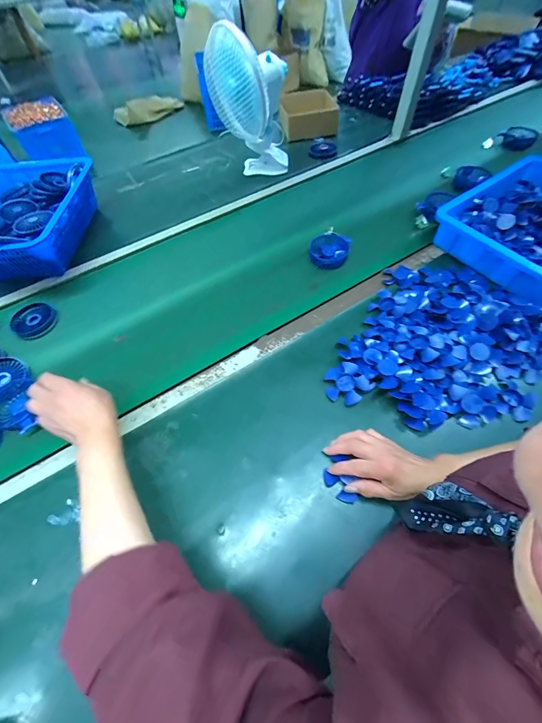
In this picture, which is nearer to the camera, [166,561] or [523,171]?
[166,561]

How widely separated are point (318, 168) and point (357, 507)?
941 millimetres

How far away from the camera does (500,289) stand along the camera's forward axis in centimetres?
59.7

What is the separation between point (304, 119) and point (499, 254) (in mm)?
846

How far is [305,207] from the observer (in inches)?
32.21

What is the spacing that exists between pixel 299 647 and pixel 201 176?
1114mm

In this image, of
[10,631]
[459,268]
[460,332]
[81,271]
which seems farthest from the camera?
[81,271]

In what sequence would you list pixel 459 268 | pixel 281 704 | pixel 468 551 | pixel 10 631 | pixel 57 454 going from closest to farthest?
pixel 281 704 < pixel 468 551 < pixel 10 631 < pixel 57 454 < pixel 459 268

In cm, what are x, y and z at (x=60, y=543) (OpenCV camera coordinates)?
(-29.2, 25.3, 41.6)

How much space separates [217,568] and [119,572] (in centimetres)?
16.0

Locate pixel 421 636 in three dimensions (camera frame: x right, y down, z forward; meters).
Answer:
(0.101, 0.184, 0.200)

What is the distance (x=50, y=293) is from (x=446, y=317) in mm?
842

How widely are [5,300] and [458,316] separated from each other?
37.18 inches

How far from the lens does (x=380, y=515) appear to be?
409 mm

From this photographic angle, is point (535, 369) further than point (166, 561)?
Yes

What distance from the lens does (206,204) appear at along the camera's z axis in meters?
0.87

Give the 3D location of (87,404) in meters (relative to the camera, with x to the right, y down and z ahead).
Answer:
(-0.246, 0.057, 0.400)

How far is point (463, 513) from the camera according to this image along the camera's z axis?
0.848ft

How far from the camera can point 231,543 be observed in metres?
0.41

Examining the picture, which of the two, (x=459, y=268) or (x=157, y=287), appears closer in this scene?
(x=459, y=268)

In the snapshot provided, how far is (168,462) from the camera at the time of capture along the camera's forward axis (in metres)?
0.46

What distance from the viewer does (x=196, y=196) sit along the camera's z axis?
90.1 cm

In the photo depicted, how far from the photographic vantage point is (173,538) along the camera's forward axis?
40.5 centimetres
